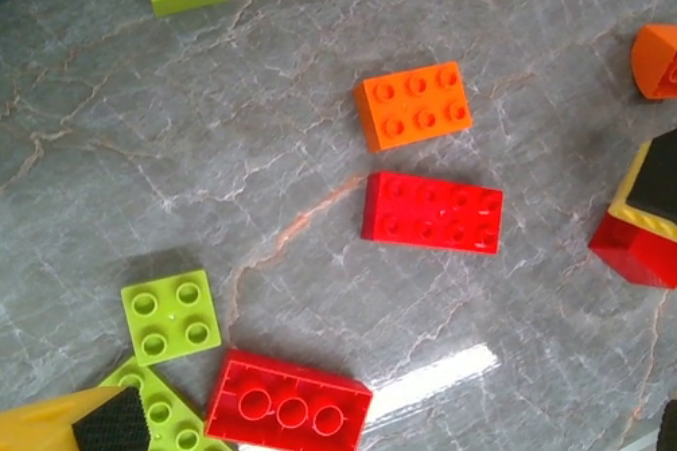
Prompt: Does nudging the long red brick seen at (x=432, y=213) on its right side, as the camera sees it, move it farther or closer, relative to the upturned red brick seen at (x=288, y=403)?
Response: Closer

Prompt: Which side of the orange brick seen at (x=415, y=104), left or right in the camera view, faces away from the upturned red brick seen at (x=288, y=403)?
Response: Right

